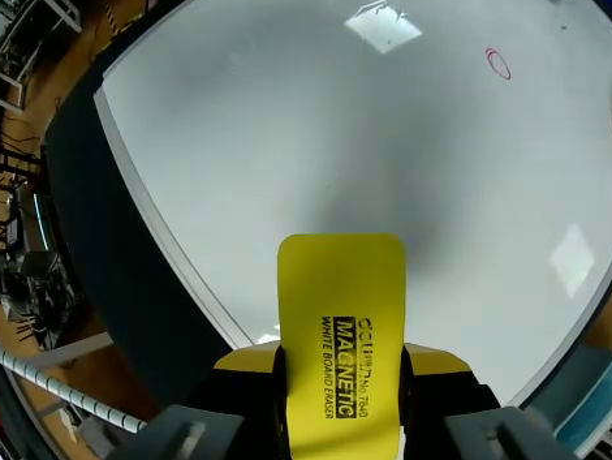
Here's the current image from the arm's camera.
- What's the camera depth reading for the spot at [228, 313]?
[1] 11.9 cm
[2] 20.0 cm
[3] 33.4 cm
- [2]
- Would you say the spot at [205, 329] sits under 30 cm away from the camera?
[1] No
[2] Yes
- [2]
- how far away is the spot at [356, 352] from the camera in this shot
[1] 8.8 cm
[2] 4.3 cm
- [1]
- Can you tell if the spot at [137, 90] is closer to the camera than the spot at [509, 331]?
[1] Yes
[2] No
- [2]
